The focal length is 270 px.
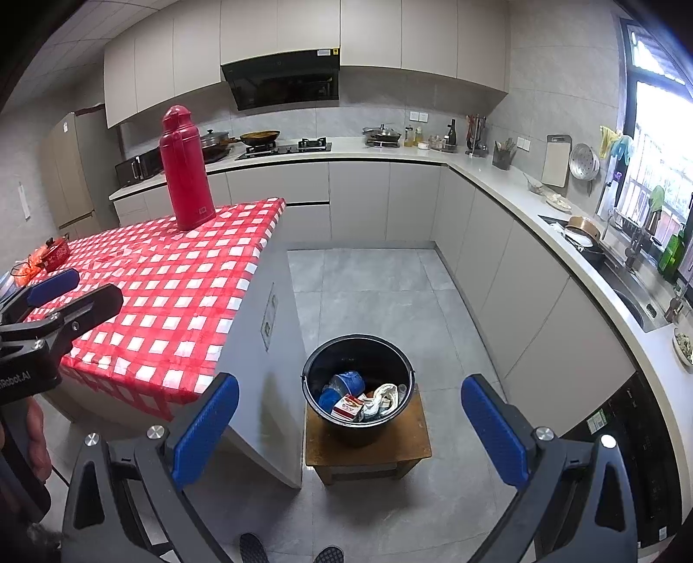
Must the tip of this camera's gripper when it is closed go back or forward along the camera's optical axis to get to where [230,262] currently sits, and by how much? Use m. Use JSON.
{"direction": "forward", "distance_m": 0.403}

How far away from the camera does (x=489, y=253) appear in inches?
50.72

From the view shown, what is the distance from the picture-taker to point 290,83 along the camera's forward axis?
1.592 m

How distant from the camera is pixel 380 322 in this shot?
1.583m

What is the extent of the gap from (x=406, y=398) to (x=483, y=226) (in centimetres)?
119.2

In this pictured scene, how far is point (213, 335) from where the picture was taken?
14.93 inches

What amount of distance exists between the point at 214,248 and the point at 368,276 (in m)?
1.411

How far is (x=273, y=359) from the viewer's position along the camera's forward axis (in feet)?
2.282

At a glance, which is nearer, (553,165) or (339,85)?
(553,165)

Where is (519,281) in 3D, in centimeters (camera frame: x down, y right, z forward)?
(-7.6, 78.0, 104.0)

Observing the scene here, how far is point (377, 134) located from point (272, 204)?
151.2 cm

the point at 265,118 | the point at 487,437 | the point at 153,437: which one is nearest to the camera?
the point at 153,437

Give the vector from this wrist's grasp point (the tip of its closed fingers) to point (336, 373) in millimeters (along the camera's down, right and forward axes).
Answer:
(165, -34, 557)

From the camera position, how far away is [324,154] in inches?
65.40

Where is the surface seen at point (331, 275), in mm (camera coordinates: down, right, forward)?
(-167, -131, 1926)

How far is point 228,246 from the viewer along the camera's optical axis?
582 millimetres

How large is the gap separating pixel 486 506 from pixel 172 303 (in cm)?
132.3

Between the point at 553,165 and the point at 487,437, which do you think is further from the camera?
the point at 553,165

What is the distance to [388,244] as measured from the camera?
217.0cm

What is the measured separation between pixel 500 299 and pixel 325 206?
4.545ft

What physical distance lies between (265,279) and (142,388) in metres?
0.403

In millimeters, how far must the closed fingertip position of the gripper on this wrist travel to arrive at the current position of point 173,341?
374

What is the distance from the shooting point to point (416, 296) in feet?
5.772

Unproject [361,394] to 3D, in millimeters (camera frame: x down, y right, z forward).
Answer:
(253, 34, 669)

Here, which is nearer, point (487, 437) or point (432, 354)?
point (487, 437)

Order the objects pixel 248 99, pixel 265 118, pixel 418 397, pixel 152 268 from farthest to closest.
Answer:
pixel 265 118
pixel 248 99
pixel 418 397
pixel 152 268

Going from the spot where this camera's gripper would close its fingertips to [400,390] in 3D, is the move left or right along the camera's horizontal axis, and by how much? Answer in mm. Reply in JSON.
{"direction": "right", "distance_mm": 124}
